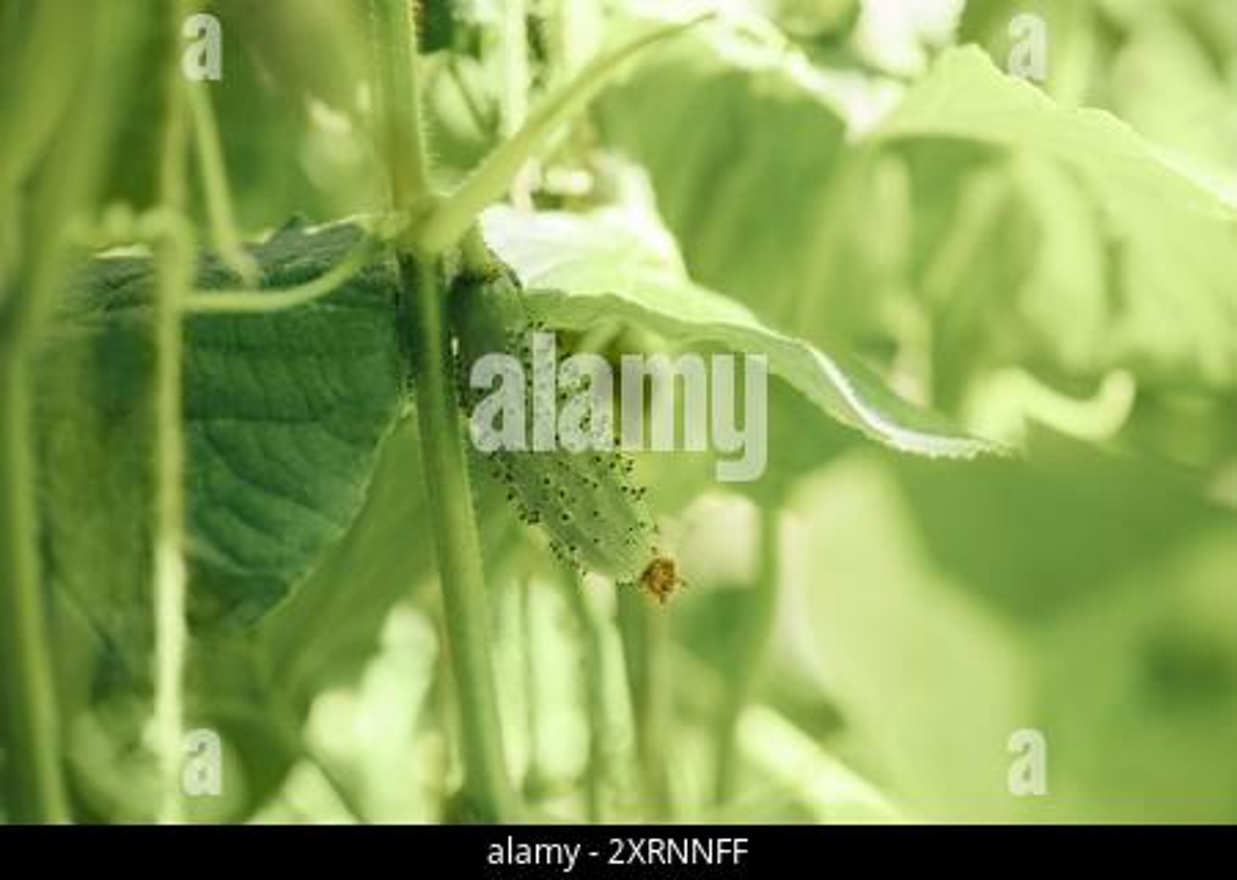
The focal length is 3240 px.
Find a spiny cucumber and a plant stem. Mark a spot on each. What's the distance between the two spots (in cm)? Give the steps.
Spiny cucumber: pixel (559, 474), depth ≈ 56.0 cm
Plant stem: pixel (454, 548), depth ≈ 54.6 cm
Difference in the image plane ≈ 2.1 cm
Depth difference = 56.0 - 54.6 = 1.4 cm
Total distance = √(difference in the image plane² + depth difference²) = √(2.1² + 1.4²) = 2.5 cm
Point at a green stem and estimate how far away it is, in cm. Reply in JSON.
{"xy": [169, 455], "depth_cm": 53.9}
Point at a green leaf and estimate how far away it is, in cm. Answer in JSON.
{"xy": [696, 314], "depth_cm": 55.4}
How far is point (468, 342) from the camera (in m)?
0.553
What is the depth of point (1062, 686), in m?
0.532
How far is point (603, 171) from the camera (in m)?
0.718
